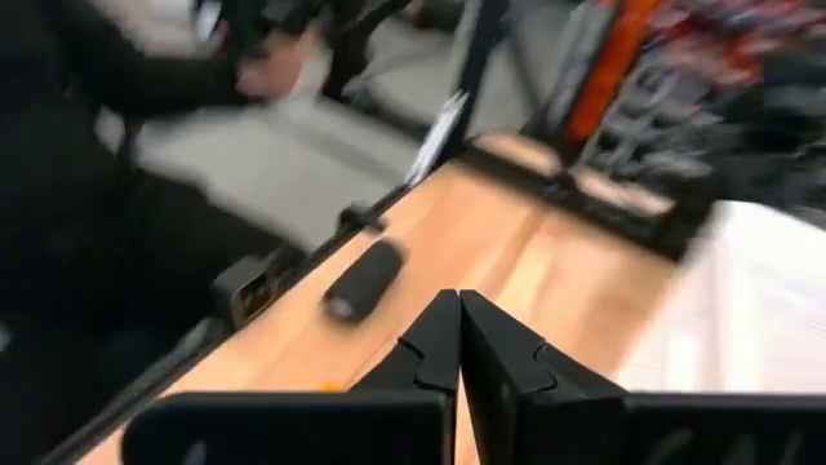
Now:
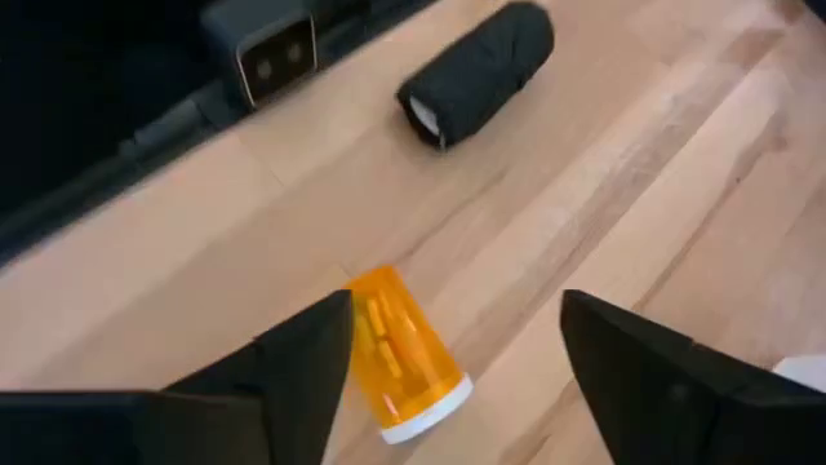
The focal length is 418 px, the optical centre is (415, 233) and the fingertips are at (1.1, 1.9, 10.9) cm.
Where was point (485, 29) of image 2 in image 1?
[364, 257]
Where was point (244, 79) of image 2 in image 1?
[235, 308]
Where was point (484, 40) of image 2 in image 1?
[364, 263]
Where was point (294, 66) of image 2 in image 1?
[262, 298]
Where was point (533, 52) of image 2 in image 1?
[392, 264]
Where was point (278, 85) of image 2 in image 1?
[253, 311]
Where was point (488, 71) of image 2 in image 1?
[370, 277]
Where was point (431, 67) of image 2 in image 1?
[338, 282]
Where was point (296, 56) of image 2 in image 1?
[262, 292]
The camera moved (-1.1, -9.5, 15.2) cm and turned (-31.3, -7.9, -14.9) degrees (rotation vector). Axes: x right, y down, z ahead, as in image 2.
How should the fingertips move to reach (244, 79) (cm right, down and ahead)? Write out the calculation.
Same point in image 1: (235, 308)
Lens distortion: small
With the camera's turn undone = (235, 308) rotated by (31.3, 7.9, 14.9) degrees = (306, 31)
Shift in x = 306 - 244 = 62 px
Pixels from centre = 306 - 415 = -109 px
Depth = (focal length * move right - pixels from centre * move ahead) / shift = (418 * (-1.1) - (-109) * 15.2) / 62 = (-459.8 - (-1656.8)) / 62 = 1197 / 62 = 19.3 cm
Right of the camera = (x - centre x) * depth / focal length = (244 - 415) * 19.3 / 418 = -7.9 cm
Down from the camera = (y - centre y) * depth / focal length = (79 - 233) * 19.3 / 418 = -7.1 cm
Offset = (right, down, depth) - fingertips = (-7.9, -7.1, 19.3) - (1.1, 1.9, 10.9) = (-9.0, -9.0, 8.4) cm
Is that point where the fingertips would close? no
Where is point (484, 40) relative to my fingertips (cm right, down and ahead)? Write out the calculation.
Same point in image 1: (364, 263)
Lens distortion: small
With the camera's turn undone = (364, 263) rotated by (31.3, 7.9, 14.9) degrees = (446, 13)
Shift in x = 446 - 484 = -38 px
Pixels from centre = 446 - 415 = 31 px
Depth = (focal length * move right - pixels from centre * move ahead) / shift = (418 * (-1.1) - 31 * 15.2) / (-38) = (-459.8 - 471.2) / (-38) = -931 / (-38) = 24.5 cm
Right of the camera = (x - centre x) * depth / focal length = (484 - 415) * 24.5 / 418 = 4.0 cm
Down from the camera = (y - centre y) * depth / focal length = (40 - 233) * 24.5 / 418 = -11.3 cm
Offset = (right, down, depth) - fingertips = (4.0, -11.3, 24.5) - (1.1, 1.9, 10.9) = (2.9, -13.2, 13.6) cm
Is that point where the fingertips would close? no
